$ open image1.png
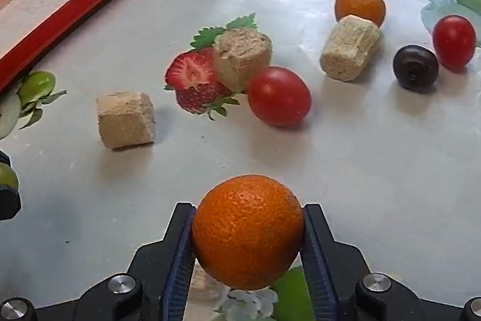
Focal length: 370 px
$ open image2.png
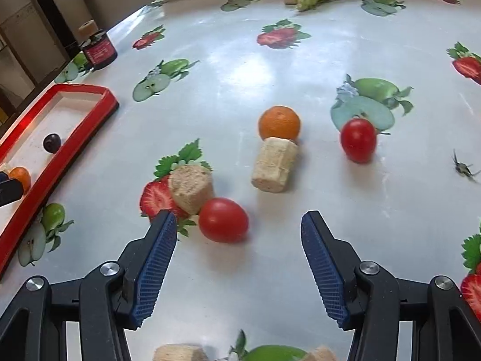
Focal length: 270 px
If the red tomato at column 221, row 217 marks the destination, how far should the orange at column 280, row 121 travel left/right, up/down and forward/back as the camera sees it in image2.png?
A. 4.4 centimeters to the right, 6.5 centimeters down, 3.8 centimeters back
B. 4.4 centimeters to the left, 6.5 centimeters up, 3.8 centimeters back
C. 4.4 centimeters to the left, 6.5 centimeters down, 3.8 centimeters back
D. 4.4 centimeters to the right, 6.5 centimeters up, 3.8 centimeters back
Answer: C.
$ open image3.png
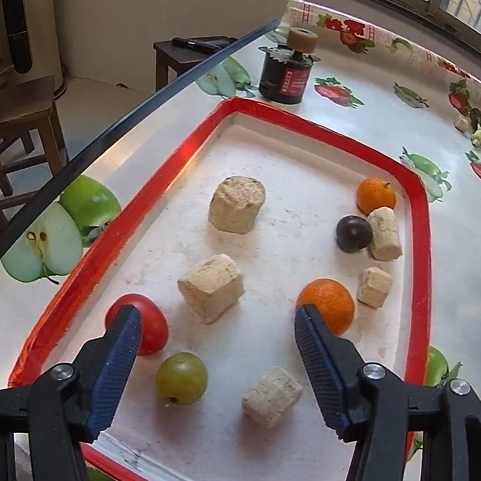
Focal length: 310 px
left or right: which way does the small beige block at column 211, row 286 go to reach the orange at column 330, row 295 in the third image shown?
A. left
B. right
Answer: B.
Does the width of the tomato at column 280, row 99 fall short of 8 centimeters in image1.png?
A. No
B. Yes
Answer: B.
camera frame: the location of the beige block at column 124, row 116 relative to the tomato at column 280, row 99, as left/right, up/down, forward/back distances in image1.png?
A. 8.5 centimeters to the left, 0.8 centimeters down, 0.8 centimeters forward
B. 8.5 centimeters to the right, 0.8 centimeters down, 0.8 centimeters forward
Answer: A.
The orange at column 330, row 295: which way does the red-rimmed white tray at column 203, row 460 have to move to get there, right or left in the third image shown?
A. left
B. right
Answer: B.
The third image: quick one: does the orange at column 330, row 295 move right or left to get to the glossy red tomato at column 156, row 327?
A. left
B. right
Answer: A.
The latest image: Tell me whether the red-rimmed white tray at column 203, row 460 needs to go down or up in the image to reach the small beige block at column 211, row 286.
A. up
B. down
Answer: A.
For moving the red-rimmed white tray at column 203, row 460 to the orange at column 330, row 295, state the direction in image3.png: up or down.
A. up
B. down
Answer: A.
